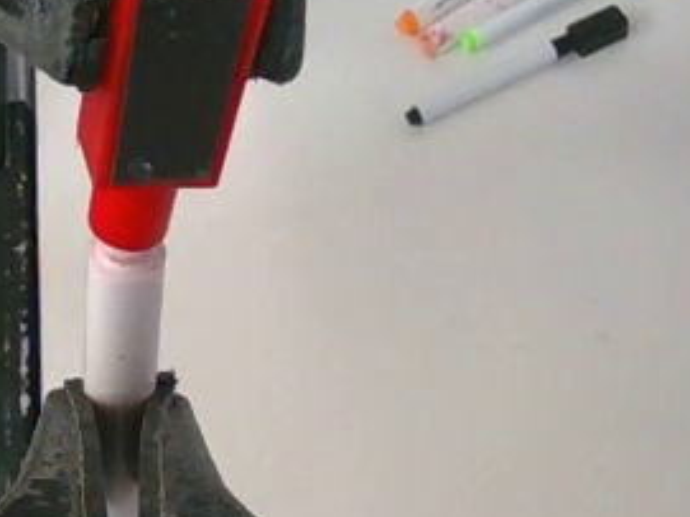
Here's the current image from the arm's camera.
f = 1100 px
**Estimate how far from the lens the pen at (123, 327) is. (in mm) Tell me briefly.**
Maybe 123 mm.

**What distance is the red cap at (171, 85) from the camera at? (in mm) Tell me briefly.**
100 mm, roughly.

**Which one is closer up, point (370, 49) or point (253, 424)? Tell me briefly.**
Point (253, 424).

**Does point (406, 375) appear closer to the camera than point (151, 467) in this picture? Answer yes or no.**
No.

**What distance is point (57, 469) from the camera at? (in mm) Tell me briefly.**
Roughly 107 mm from the viewpoint.

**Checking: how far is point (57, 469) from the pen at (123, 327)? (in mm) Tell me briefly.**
I'd say 21 mm.

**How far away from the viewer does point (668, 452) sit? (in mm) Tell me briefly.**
About 419 mm.

